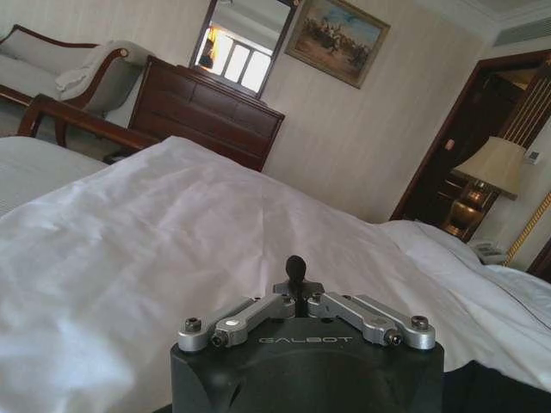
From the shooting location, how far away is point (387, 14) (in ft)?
10.036

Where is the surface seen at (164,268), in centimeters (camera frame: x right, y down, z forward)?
(-17.0, 8.6, 51.2)

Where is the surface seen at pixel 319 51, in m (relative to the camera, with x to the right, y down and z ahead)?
(0.390, -1.456, 3.090)

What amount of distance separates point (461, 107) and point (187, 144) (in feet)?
9.744

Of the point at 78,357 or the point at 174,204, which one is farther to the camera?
the point at 174,204

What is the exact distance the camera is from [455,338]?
709mm

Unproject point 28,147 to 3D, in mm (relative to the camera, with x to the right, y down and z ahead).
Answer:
(-842, -215, 1145)

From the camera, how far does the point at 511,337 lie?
2.709 feet

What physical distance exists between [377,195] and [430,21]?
1.690m

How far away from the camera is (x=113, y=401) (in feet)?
0.976

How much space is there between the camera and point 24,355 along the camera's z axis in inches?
11.74

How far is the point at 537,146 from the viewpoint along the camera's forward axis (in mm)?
2248

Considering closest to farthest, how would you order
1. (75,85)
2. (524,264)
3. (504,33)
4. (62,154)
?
1. (62,154)
2. (524,264)
3. (75,85)
4. (504,33)

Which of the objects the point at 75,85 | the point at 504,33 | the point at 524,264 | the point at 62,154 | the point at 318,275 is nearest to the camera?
the point at 318,275

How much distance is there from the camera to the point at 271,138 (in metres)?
2.862

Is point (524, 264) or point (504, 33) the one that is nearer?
point (524, 264)

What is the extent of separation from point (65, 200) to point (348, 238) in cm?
78.3

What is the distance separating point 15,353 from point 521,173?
2.766m

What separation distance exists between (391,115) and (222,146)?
1704 mm

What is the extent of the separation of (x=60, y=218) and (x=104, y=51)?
90.47 inches

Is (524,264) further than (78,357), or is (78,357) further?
(524,264)

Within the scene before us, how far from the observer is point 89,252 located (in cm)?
46.6

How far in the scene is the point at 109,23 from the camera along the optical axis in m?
2.888
